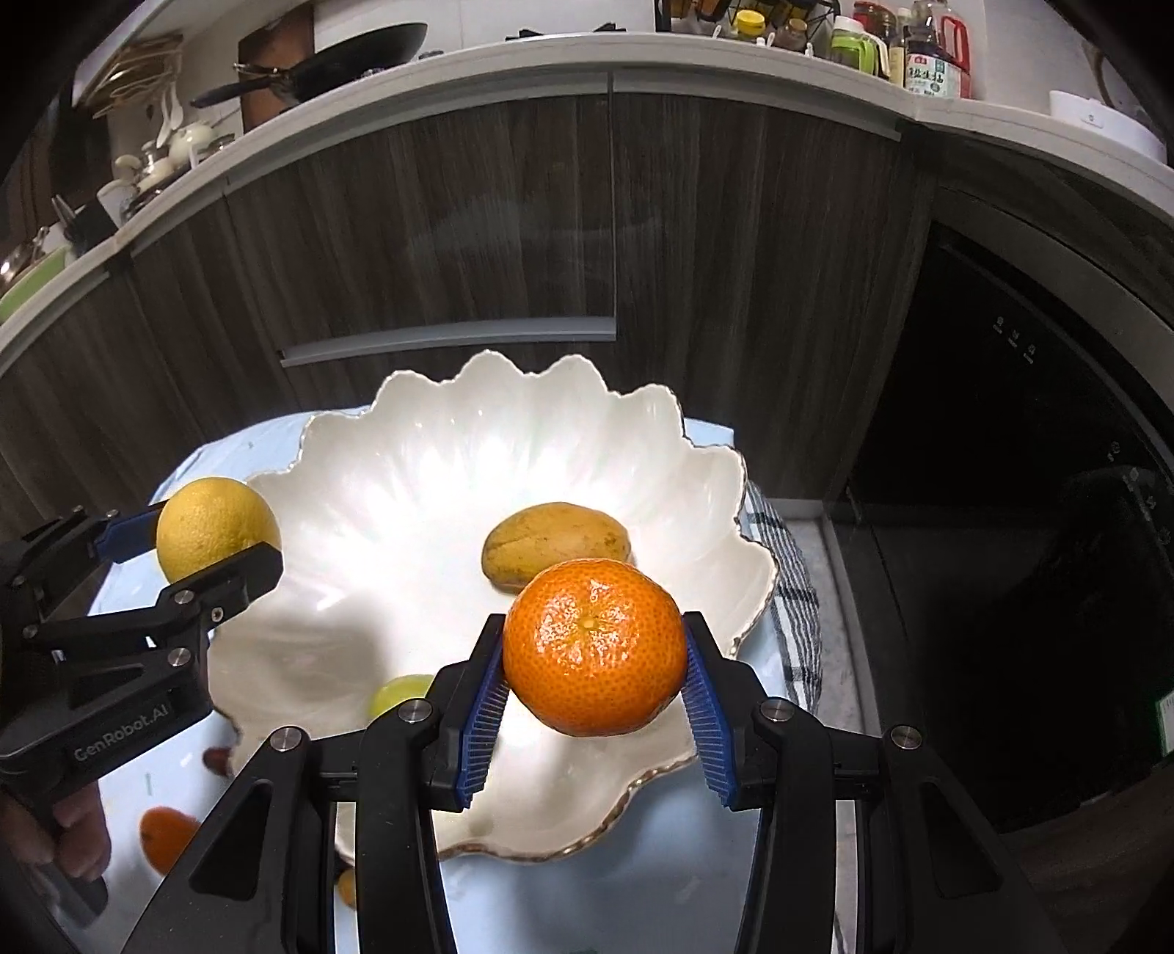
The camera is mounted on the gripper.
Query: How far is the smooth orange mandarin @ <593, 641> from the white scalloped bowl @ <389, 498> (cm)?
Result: 23.2 cm.
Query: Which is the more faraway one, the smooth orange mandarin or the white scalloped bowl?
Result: The white scalloped bowl.
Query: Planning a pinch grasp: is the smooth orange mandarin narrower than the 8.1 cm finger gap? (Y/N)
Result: Y.
